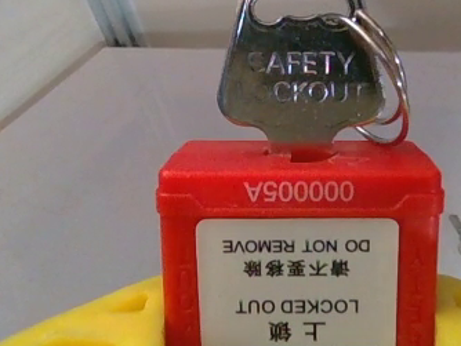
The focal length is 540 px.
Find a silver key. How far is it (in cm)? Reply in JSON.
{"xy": [300, 73], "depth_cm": 7.9}
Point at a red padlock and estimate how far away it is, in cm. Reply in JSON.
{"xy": [300, 301], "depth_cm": 7.2}
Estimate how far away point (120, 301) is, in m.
0.082
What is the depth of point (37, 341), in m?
0.070
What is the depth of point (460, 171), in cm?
36.5
